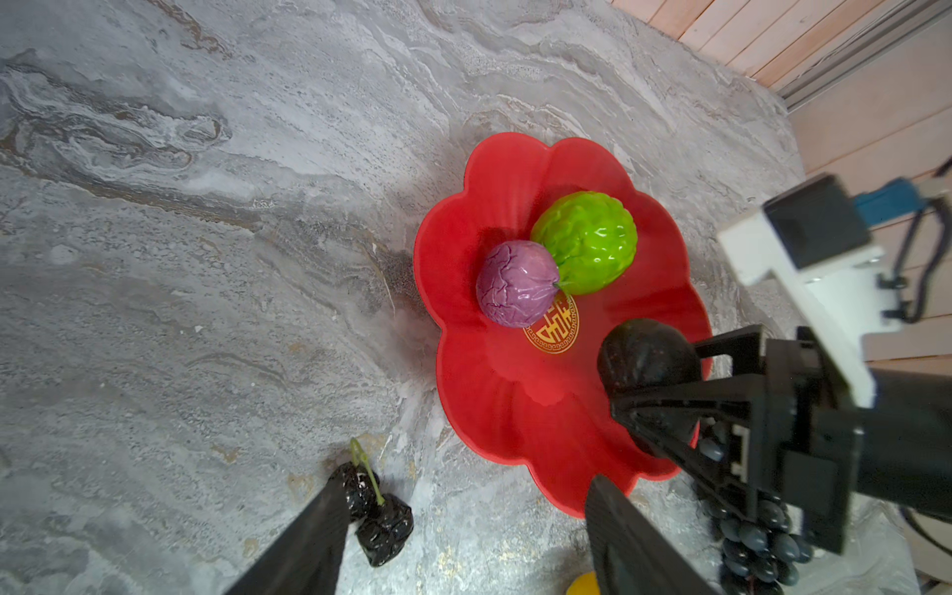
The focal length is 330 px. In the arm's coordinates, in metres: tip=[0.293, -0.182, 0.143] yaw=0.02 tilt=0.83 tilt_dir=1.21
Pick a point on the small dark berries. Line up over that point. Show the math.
Small dark berries: pixel (384, 525)
Where the gripper would land: (384, 451)
Offset right in the image ≈ -0.002 m
Offset up in the image ≈ -0.033 m
Image right, in the arm's axes = (cos(yaw), sin(yaw)) = (cos(0.02), sin(0.02)) = (1.000, 0.020)
Image up, in the arm's axes = (-sin(yaw), cos(yaw)) = (-0.020, 1.000)
Move = offset right × image right + offset up × image up = -0.002 × (1.000, 0.020) + (-0.033) × (-0.020, 1.000) = (-0.001, -0.033) m
New position = tip + move = (0.293, -0.182) + (-0.001, -0.033) = (0.292, -0.215) m
Length of the move = √((-0.001)² + (-0.033)²) = 0.033 m
Lined up before moving (within 0.02 m)? 0.033 ≥ 0.02, so no
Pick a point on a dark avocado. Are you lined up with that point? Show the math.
Dark avocado: pixel (645, 356)
Where the gripper would land: (384, 451)
Offset right in the image ≈ 0.143 m
Offset up in the image ≈ 0.052 m
Image right, in the arm's axes = (cos(yaw), sin(yaw)) = (cos(0.02), sin(0.02)) = (1.000, 0.020)
Image up, in the arm's axes = (-sin(yaw), cos(yaw)) = (-0.020, 1.000)
Move = offset right × image right + offset up × image up = 0.143 × (1.000, 0.020) + 0.052 × (-0.020, 1.000) = (0.142, 0.055) m
New position = tip + move = (0.293, -0.182) + (0.142, 0.055) = (0.435, -0.127) m
Length of the move = √(0.142² + 0.055²) = 0.152 m
Lined up (within 0.02 m)? 0.152 ≥ 0.02, so no
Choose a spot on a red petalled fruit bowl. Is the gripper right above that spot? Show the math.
Red petalled fruit bowl: pixel (495, 402)
Where the gripper would land: (384, 451)
Offset right in the image ≈ 0.071 m
Offset up in the image ≈ 0.028 m
Image right, in the arm's axes = (cos(yaw), sin(yaw)) = (cos(0.02), sin(0.02)) = (1.000, 0.020)
Image up, in the arm's axes = (-sin(yaw), cos(yaw)) = (-0.020, 1.000)
Move = offset right × image right + offset up × image up = 0.071 × (1.000, 0.020) + 0.028 × (-0.020, 1.000) = (0.070, 0.029) m
New position = tip + move = (0.293, -0.182) + (0.070, 0.029) = (0.363, -0.153) m
Length of the move = √(0.070² + 0.029²) = 0.076 m
Lined up (within 0.02 m)? 0.076 ≥ 0.02, so no
